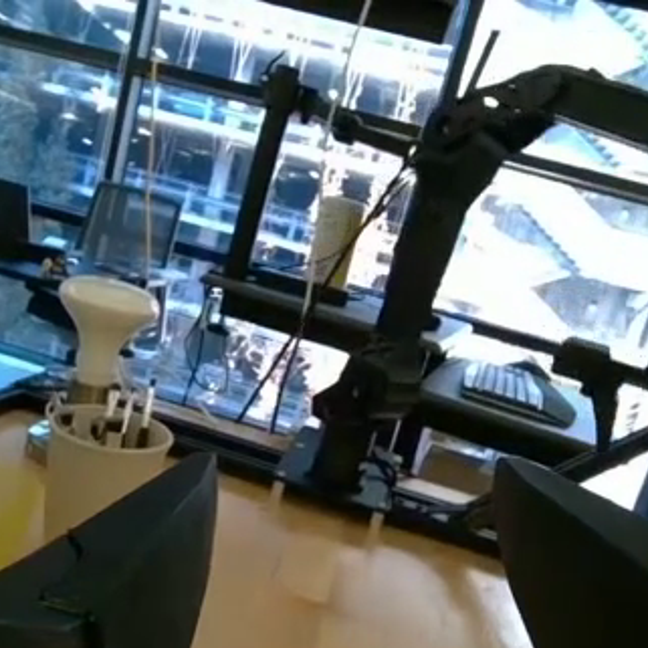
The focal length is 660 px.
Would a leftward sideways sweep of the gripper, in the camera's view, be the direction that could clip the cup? yes
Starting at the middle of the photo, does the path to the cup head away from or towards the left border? towards
